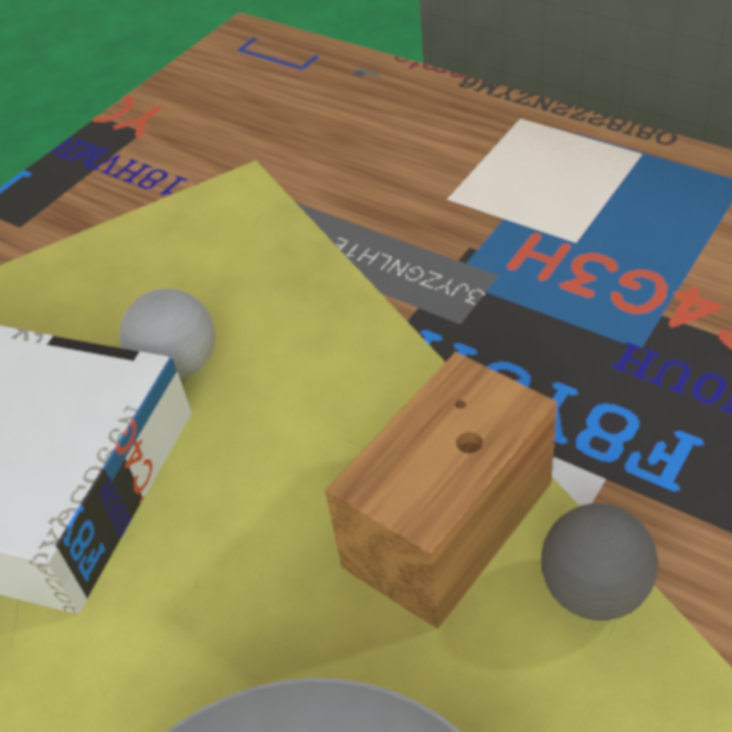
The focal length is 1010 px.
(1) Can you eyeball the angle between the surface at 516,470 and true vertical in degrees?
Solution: 0 deg
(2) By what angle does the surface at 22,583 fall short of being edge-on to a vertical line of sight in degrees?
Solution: 0 deg
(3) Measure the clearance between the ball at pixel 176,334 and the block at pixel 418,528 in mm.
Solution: 105 millimetres
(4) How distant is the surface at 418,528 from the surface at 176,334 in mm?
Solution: 150 millimetres
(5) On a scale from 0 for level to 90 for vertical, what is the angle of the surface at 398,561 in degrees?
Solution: 90 deg
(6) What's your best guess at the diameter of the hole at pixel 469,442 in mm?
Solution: 9 millimetres
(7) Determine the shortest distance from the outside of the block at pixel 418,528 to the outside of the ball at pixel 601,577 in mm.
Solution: 18 millimetres
